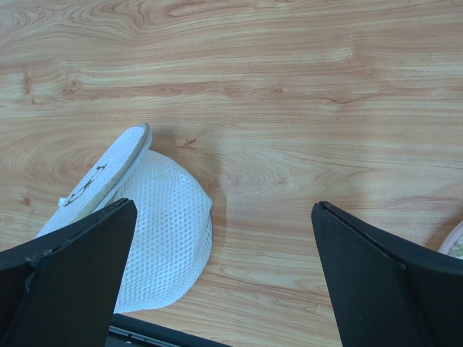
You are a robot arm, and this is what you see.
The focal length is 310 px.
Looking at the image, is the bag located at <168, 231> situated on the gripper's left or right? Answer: left
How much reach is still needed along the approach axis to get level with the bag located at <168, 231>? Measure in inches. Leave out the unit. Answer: 2.1
